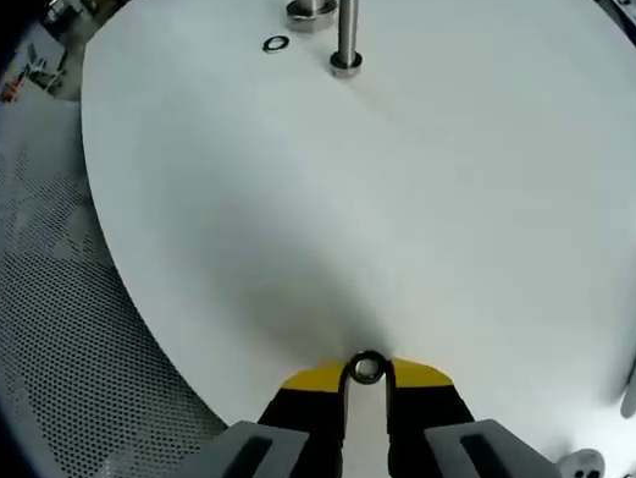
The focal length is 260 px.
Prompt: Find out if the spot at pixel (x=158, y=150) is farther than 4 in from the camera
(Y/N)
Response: Y

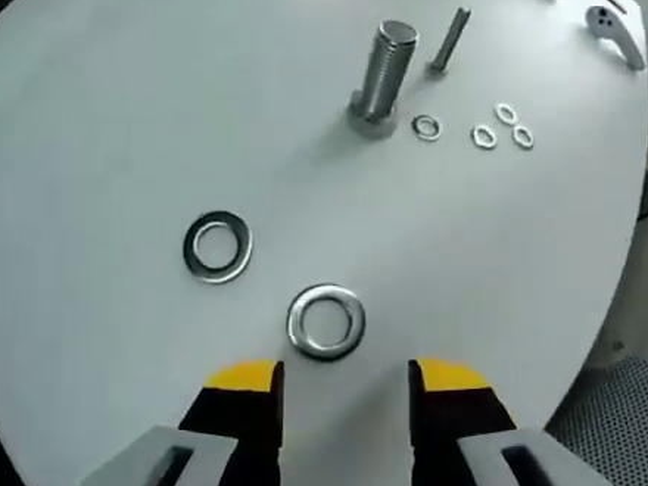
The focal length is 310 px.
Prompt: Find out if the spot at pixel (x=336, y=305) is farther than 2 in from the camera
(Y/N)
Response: Y

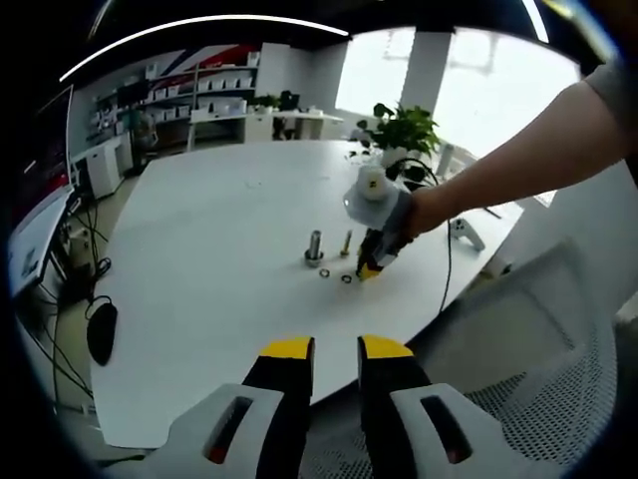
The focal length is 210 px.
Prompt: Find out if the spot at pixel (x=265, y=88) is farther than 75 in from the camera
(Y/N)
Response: Y

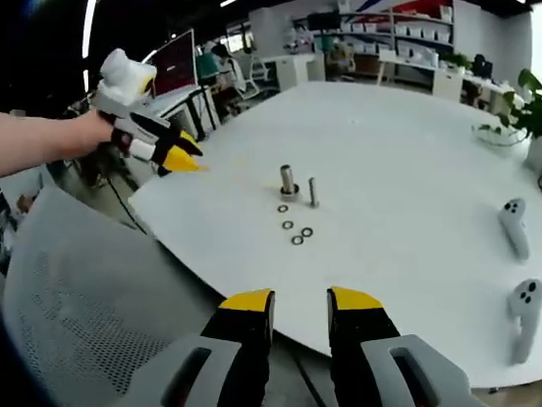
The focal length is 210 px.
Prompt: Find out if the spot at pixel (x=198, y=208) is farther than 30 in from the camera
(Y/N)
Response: N

